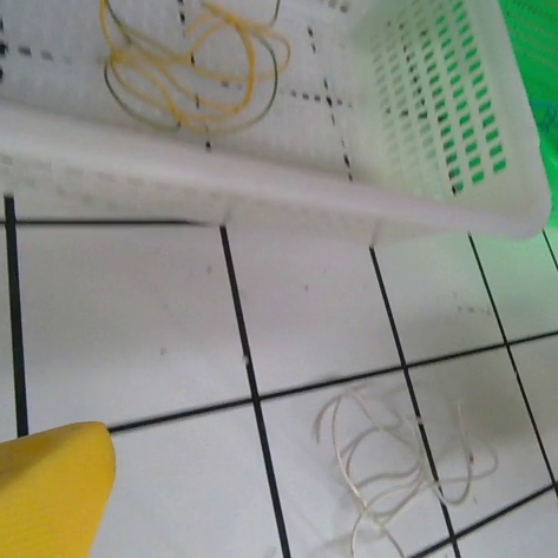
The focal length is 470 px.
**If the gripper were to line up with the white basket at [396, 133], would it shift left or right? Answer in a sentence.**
The side of the gripper that the white basket at [396, 133] is on is the right.

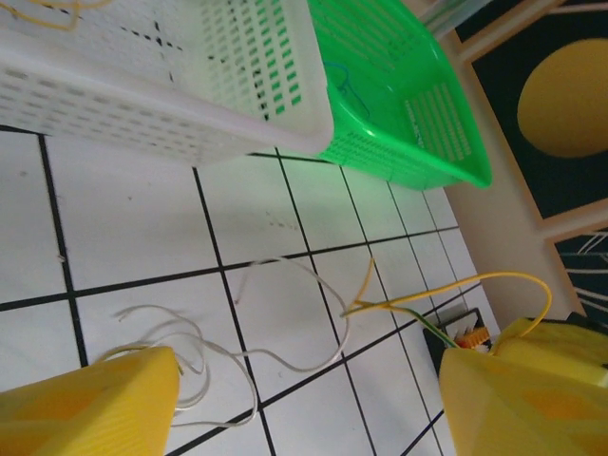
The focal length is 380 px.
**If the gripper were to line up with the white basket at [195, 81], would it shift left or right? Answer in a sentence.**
The side of the gripper that the white basket at [195, 81] is on is the left.

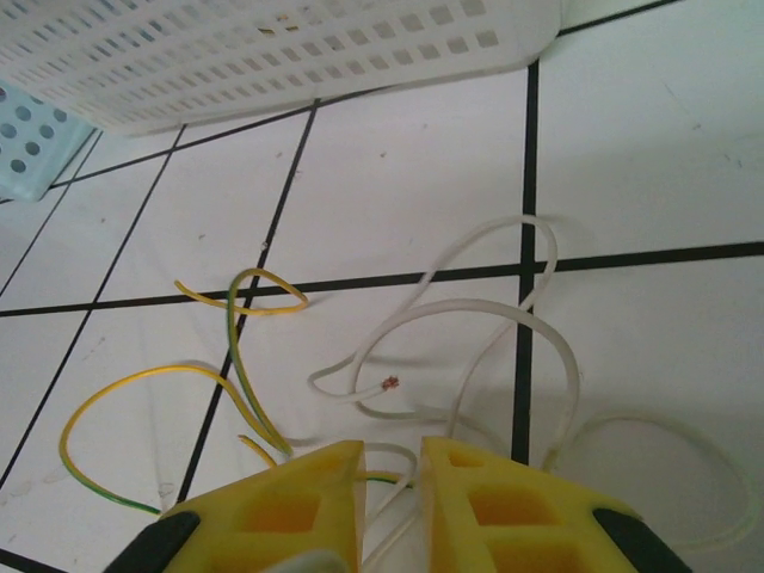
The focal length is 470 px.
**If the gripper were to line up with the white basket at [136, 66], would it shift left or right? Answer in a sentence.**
The side of the gripper that the white basket at [136, 66] is on is the left.

